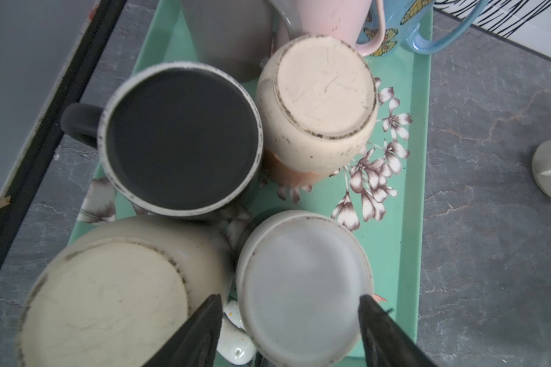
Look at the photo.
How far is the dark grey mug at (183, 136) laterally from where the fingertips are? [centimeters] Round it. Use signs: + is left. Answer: 5
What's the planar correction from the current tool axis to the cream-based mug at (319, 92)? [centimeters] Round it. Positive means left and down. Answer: (-2, -8)
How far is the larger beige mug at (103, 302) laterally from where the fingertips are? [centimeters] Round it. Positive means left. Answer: 8
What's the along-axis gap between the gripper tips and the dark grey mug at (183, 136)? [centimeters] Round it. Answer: 5
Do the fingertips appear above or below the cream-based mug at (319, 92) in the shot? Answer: below
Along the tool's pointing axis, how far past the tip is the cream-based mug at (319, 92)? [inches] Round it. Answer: 3
